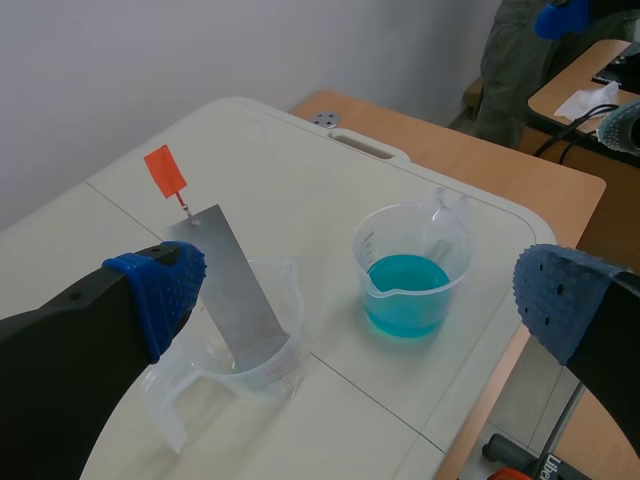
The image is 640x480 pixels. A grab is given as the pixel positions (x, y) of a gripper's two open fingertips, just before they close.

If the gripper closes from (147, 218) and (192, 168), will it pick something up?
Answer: Yes

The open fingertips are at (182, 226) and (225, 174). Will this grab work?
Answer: No

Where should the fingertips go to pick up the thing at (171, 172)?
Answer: [[147, 204], [202, 179]]

